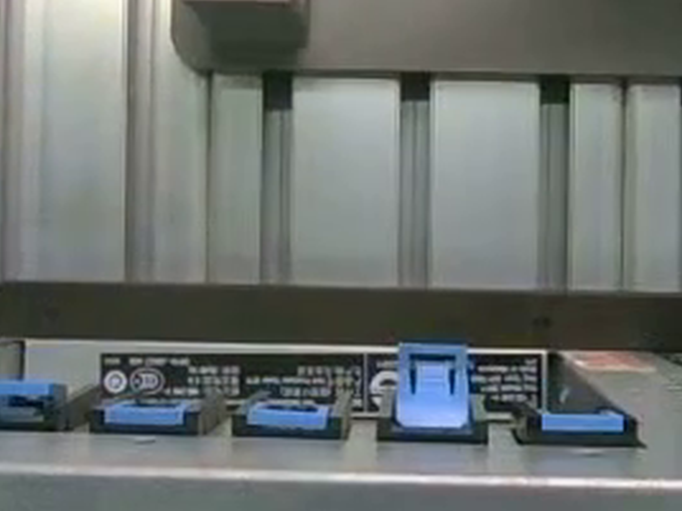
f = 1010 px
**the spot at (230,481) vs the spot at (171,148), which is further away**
the spot at (171,148)

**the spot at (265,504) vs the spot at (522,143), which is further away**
the spot at (522,143)

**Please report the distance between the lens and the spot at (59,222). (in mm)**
291 millimetres

